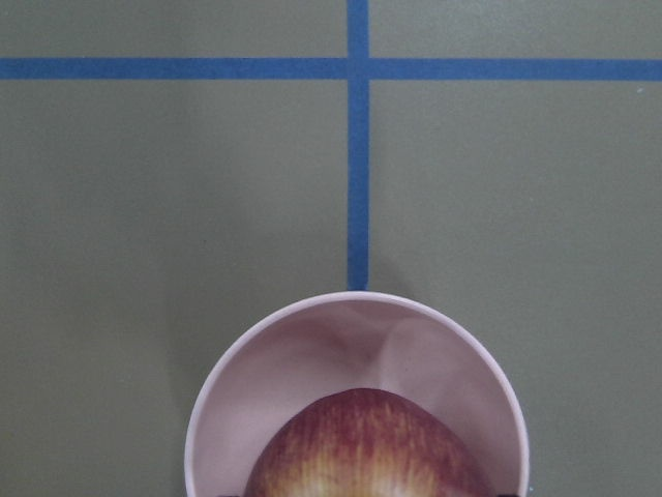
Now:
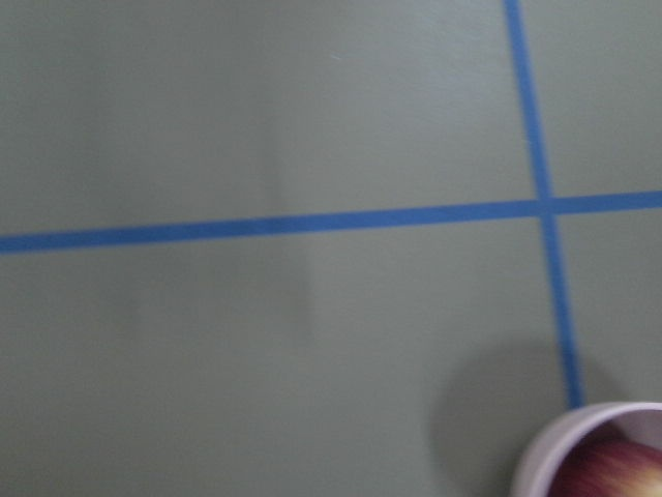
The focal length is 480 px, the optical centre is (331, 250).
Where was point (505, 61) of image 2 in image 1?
out of view
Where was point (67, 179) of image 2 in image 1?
out of view
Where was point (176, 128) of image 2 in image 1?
out of view
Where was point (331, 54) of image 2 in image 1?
out of view
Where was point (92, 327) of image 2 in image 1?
out of view
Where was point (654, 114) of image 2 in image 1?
out of view
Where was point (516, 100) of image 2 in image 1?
out of view
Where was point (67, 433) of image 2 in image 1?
out of view
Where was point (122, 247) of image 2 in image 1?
out of view
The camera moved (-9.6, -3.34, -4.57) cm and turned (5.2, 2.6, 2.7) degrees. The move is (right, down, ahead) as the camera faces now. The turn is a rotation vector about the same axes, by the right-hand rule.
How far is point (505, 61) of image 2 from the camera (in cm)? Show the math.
Match in image 1: out of view, so can't triangulate
Depth ≈ 27.9 cm
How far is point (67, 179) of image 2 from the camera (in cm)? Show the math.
Match in image 1: out of view, so can't triangulate
Depth ≈ 26.4 cm
